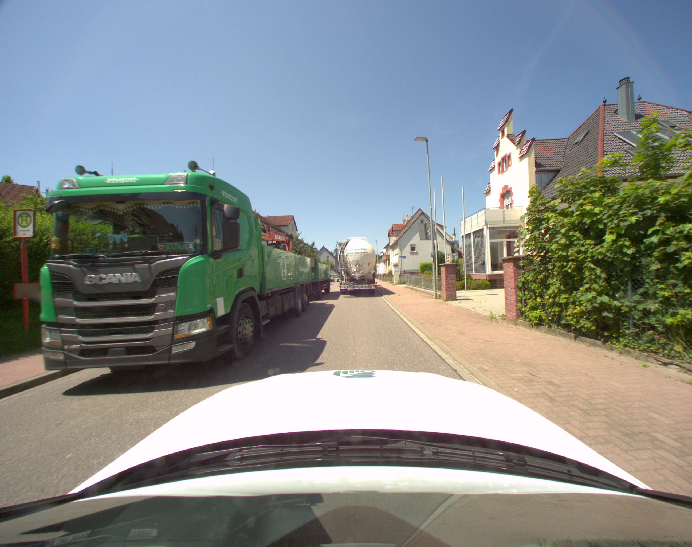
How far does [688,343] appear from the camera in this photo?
3.56 m

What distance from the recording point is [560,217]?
16.9 feet

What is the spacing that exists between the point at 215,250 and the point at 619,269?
657 cm

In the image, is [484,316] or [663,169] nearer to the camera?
[663,169]

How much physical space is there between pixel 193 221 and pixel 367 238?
1190cm

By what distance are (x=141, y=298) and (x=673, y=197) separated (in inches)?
322

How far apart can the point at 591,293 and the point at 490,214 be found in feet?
50.0

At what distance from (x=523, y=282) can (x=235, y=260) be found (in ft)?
21.8

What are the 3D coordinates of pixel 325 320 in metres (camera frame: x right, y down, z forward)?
(-0.81, 1.56, 8.36)

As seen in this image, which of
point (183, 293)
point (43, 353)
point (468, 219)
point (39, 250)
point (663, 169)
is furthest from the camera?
point (468, 219)

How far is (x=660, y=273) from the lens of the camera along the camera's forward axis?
12.1 feet

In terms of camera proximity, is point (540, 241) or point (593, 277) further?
point (540, 241)

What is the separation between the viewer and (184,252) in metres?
4.27

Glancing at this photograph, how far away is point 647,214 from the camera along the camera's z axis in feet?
12.4

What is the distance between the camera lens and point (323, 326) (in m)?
7.46

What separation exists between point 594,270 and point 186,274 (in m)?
6.93

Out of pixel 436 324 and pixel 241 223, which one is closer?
pixel 241 223

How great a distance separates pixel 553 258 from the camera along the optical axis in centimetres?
522

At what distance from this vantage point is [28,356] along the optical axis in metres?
5.07

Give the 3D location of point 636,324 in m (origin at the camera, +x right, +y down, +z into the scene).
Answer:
(4.46, 0.81, 4.05)

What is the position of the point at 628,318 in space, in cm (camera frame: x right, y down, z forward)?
(442, 73, 413)

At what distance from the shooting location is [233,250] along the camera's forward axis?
461cm

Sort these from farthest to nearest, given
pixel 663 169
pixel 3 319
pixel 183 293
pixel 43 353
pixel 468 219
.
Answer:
pixel 468 219 > pixel 3 319 > pixel 43 353 > pixel 663 169 > pixel 183 293
